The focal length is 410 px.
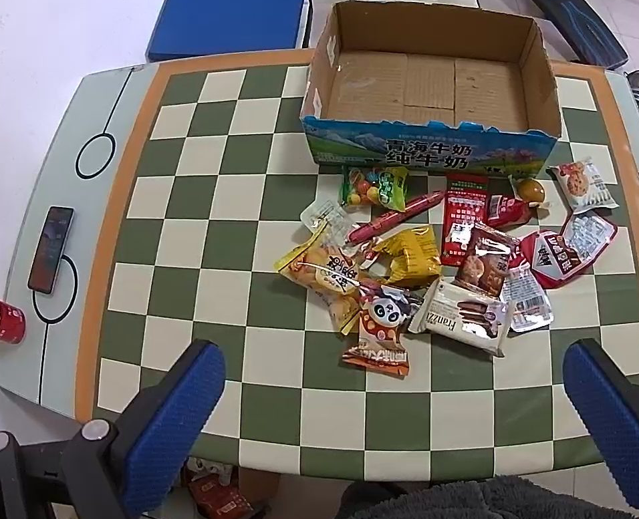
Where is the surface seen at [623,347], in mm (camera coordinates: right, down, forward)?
(406, 133, 441)

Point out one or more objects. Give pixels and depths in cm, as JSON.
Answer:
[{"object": "phone", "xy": [51, 238], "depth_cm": 63.8}, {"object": "open cardboard box", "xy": [430, 87], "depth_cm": 61.6}, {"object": "green-and-white checkered table", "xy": [202, 182], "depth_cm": 63.3}]

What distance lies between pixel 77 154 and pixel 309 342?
0.60m

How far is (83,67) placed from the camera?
30.80 inches

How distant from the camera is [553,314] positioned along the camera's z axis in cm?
47.7

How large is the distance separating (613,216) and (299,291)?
48.0 centimetres

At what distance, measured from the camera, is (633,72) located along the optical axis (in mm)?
1303

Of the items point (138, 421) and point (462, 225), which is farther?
point (462, 225)

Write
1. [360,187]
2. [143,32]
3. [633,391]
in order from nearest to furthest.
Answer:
1. [633,391]
2. [360,187]
3. [143,32]

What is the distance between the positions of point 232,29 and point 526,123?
2.875 feet

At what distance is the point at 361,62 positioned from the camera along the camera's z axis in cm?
65.4

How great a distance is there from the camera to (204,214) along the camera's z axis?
2.009 ft

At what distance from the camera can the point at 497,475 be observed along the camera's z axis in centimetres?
42.5

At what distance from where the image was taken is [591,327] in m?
0.46

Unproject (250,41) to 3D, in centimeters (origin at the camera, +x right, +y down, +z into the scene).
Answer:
(-21.6, -60.4, 103.6)

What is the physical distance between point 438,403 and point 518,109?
0.47 meters

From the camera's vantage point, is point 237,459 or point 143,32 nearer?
point 237,459

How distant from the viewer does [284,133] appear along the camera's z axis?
0.64 metres
